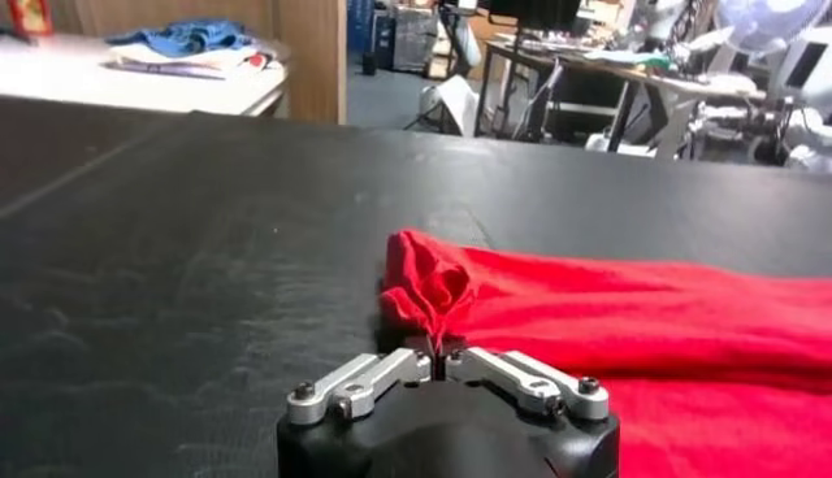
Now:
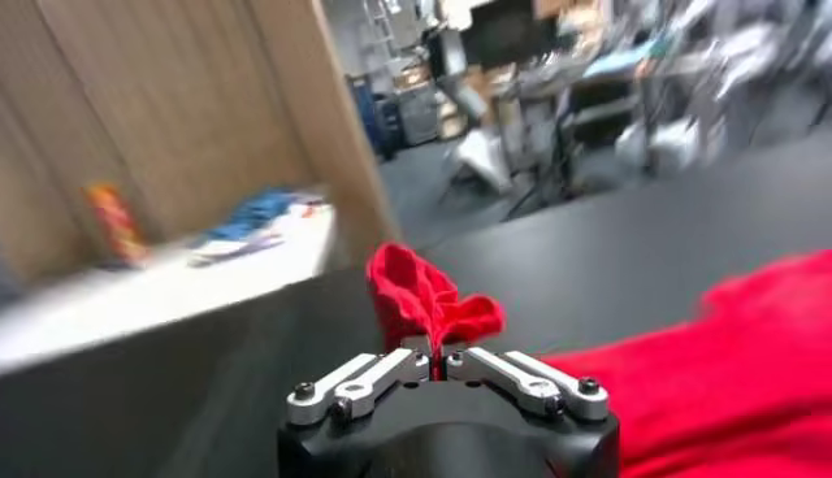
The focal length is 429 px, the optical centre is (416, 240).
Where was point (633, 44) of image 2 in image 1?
[638, 51]
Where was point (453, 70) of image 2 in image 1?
[461, 4]
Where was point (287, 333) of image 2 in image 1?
[179, 149]
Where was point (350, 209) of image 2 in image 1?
[304, 84]
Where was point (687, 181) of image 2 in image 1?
[641, 162]
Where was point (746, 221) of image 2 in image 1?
[680, 209]
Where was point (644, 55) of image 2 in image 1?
[646, 60]
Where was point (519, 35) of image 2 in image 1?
out of view
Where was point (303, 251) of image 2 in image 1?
[236, 93]
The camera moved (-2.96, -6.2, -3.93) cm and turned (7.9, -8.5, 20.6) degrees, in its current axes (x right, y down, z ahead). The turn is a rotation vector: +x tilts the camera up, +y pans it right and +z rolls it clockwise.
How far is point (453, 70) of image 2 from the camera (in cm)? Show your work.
In image 1: (461, 4)
Lens distortion: small
Corrected for the turn = (461, 4) rotated by (-7.9, 8.5, -20.6) degrees = (448, 61)
Disparity in y = 61 - 70 = -9 px, too small to triangulate
Estimated depth ≈ 283.8 cm
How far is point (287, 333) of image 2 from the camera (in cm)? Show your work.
In image 1: (179, 149)
Lens distortion: small
Corrected for the turn = (179, 149) rotated by (-7.9, 8.5, -20.6) degrees = (251, 284)
Disparity in y = 284 - 333 = -49 px
Pixels from centre = 284 - 240 = 44 px
Depth = (focal length · move down - pixels from centre · move ahead) / disparity = (429 · (-6.2) - 44 · (-3.93)) / (-49) = (-2659.8 - (-172.92)) / (-49) = -2486.88 / (-49) = 50.8 cm
